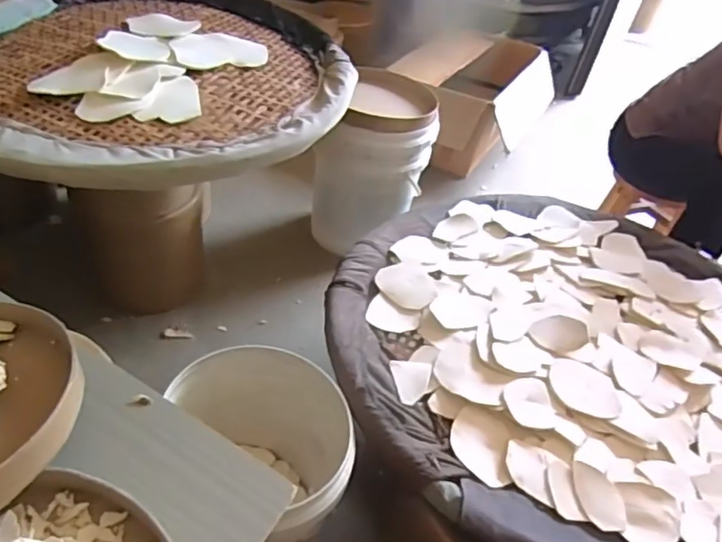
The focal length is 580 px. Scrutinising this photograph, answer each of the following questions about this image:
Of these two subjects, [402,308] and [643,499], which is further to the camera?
[402,308]

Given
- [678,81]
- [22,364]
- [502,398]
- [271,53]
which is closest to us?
[22,364]

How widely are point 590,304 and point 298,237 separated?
2.702 feet

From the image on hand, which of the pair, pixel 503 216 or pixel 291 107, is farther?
pixel 503 216

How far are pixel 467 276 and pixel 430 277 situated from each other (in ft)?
0.251

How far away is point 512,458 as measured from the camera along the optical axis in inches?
34.38

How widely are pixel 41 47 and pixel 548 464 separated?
3.863 ft

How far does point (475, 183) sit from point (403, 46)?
104.4 centimetres

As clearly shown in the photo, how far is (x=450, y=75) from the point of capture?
1.926m

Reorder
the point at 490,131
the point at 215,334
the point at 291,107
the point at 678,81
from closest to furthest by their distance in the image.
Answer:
the point at 291,107 → the point at 215,334 → the point at 678,81 → the point at 490,131

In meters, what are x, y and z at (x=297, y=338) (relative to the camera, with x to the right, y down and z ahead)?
(-0.161, 0.165, 1.418)

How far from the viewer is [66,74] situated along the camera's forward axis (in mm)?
993

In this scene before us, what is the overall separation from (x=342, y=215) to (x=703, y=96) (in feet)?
2.775

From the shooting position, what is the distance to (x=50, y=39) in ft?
3.656

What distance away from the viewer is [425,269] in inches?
45.51

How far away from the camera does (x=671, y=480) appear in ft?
2.967

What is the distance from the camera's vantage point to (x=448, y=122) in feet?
6.067

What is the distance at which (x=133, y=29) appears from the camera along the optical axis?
3.800 ft

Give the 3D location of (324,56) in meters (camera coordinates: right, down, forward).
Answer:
(-0.085, -0.466, 1.254)

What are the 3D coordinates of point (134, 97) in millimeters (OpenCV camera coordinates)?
(-405, -311, 982)

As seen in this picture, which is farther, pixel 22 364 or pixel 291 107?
pixel 291 107

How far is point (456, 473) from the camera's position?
2.741ft

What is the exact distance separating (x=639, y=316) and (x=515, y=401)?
36.9 cm
